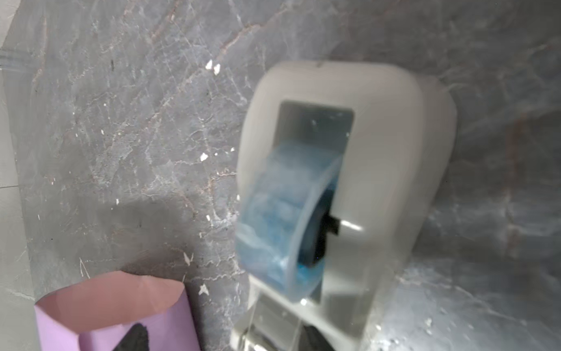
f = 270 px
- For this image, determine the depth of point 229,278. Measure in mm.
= 173
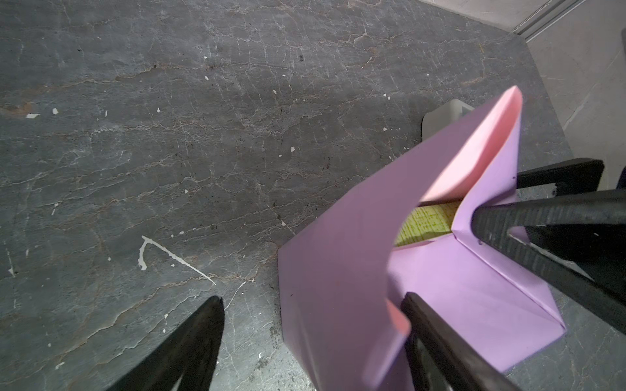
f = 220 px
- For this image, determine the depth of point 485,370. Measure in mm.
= 57
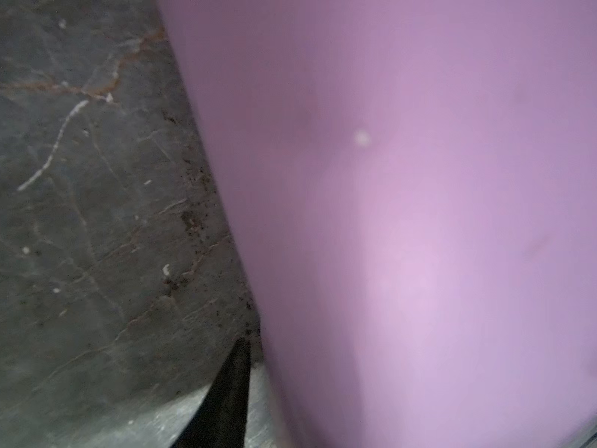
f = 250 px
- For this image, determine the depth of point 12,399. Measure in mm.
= 78
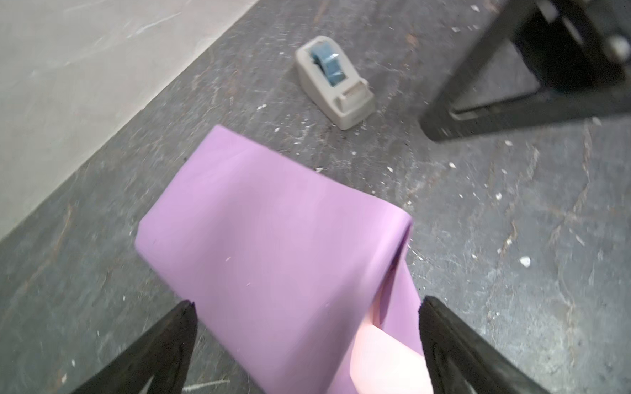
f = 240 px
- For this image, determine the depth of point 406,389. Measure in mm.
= 196
